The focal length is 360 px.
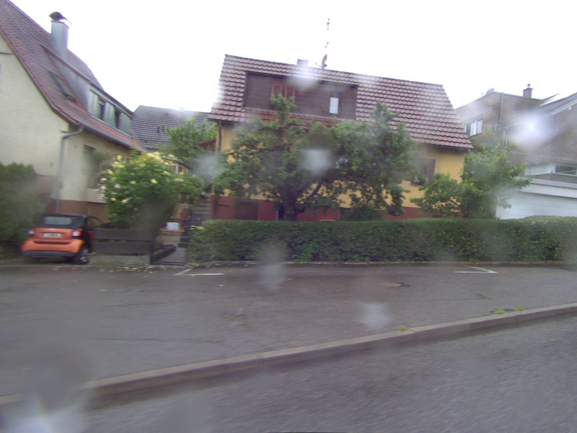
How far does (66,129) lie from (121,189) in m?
5.53

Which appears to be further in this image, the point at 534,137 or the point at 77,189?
the point at 534,137

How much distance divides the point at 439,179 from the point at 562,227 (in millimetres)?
4162

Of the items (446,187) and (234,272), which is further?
(446,187)

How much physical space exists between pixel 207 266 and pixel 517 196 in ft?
46.1

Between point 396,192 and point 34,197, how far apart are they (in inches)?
460

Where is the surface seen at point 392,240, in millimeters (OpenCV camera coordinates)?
(3179, 710, 10692)

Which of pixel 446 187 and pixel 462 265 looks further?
pixel 446 187

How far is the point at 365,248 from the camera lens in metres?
10.6

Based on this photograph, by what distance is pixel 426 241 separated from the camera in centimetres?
1077

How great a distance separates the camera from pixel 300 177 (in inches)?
420

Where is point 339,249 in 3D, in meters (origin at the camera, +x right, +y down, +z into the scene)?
(1.57, 0.97, 10.74)

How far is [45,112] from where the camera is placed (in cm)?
1347

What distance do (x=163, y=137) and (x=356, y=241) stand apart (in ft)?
75.3

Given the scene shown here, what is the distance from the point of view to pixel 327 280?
34.5 ft

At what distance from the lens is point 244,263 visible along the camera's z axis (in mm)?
10228

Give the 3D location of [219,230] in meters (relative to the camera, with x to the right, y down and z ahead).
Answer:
(-2.00, 0.40, 10.41)

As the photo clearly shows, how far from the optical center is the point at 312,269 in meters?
8.76

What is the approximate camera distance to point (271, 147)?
10262 millimetres

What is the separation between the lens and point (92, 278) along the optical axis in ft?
24.2

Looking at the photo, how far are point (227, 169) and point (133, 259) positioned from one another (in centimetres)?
379

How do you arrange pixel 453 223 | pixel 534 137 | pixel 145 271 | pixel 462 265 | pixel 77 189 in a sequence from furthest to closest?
pixel 534 137, pixel 77 189, pixel 453 223, pixel 462 265, pixel 145 271

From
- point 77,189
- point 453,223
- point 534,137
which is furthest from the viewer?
point 534,137
